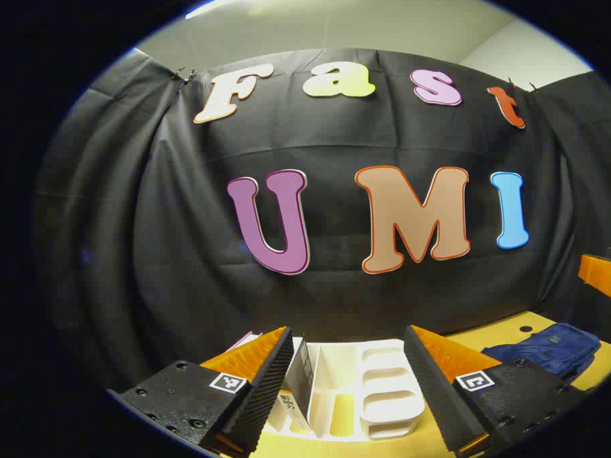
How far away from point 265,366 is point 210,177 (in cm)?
68.9

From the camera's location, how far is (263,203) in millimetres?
606

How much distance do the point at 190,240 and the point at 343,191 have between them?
1.655 feet

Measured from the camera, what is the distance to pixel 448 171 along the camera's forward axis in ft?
1.637

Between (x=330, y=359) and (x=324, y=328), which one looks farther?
(x=324, y=328)

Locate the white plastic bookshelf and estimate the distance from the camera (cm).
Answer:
[362,388], 25.0 cm

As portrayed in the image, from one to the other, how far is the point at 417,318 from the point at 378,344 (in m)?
0.256

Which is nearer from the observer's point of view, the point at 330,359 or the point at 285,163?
the point at 330,359

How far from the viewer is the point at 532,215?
0.452 m

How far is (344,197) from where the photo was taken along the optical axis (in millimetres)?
560

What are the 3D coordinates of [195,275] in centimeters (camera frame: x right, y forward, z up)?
(-36.0, 61.3, -16.1)

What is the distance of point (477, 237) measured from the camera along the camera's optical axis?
49.8 centimetres

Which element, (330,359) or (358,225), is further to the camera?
(358,225)

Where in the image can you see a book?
(296,388)

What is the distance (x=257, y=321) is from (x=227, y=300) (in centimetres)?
12.1

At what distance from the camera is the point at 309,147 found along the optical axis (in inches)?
23.02

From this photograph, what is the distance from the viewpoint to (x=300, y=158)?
1.935 feet

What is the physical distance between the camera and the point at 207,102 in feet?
2.273

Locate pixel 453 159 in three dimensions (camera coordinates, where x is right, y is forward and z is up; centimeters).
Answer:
(42.4, 49.8, 24.6)
